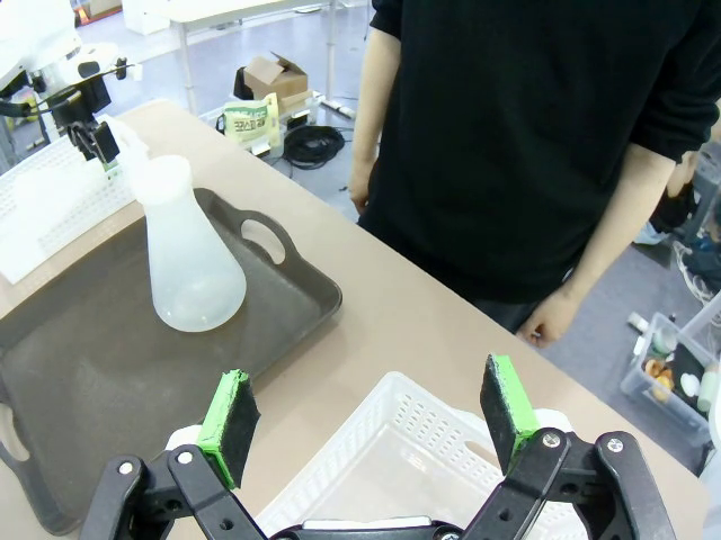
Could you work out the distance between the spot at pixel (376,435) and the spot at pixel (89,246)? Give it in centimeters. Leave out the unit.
44.8

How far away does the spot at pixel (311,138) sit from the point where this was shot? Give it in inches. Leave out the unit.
84.6

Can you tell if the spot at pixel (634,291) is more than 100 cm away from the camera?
Yes

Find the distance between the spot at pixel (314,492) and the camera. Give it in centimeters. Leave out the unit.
29.1

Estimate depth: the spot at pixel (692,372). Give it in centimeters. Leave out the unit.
114.2

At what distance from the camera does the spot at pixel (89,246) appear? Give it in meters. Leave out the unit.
0.475

